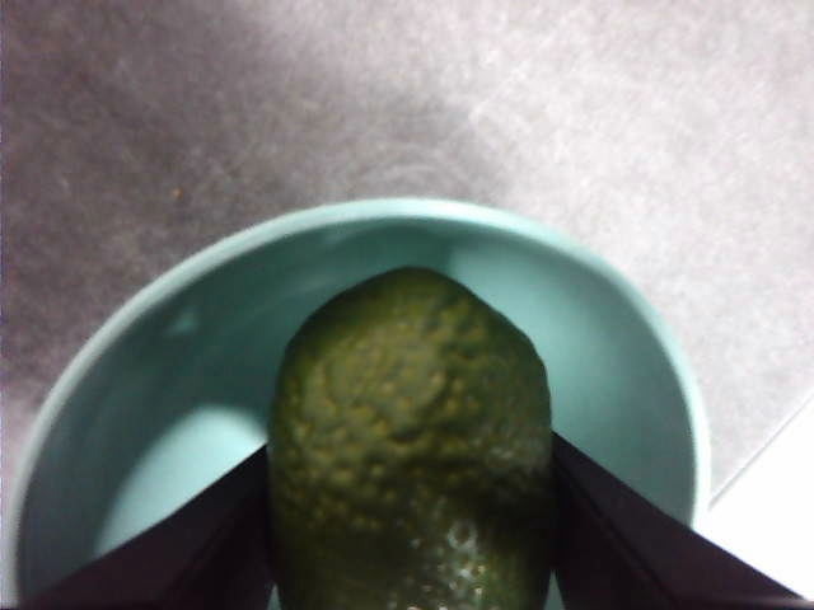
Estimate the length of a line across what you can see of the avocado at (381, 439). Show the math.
Actual size ≈ 4.6 cm
Edge pixels: (270, 439), (551, 439)
Size in the image = 551 - 270 = 281 px
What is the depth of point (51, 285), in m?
0.13
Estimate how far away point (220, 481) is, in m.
0.10
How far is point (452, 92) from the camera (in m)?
0.14
